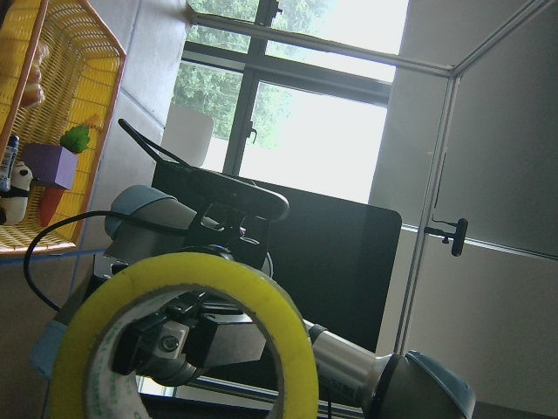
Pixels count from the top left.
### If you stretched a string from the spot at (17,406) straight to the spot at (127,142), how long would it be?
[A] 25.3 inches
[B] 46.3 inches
A

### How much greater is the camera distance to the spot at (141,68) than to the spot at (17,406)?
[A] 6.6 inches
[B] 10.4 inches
B

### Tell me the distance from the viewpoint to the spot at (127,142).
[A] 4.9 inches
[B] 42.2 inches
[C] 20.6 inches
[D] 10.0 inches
B

